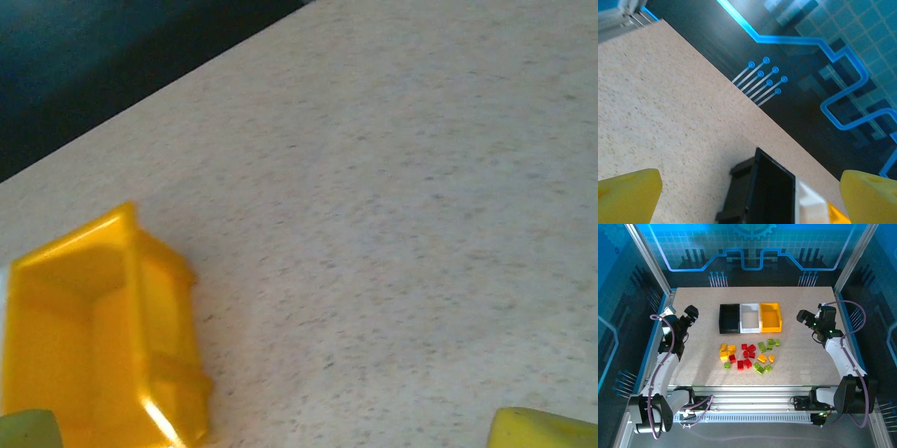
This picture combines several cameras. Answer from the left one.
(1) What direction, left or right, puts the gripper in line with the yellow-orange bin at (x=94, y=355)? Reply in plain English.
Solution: The answer is left.
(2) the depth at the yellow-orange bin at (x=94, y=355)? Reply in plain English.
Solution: I'd say 36.4 centimetres.
